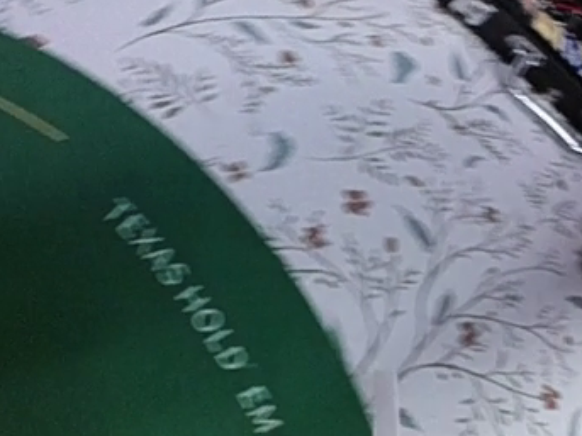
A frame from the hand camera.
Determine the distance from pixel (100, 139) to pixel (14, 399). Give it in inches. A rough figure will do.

The estimated distance from pixel (14, 399) to pixel (100, 139) is 5 inches.

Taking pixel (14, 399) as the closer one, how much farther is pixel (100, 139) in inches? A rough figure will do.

Relative to the camera, pixel (100, 139) is deeper than pixel (14, 399) by 2 inches.

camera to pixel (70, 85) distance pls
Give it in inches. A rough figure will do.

The camera sees pixel (70, 85) at a depth of 10 inches.

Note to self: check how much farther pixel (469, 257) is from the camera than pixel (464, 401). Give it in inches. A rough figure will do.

The additional distance from the camera to pixel (469, 257), beyond pixel (464, 401), is 2 inches.

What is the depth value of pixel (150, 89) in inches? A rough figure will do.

Relative to the camera, pixel (150, 89) sits at a depth of 11 inches.

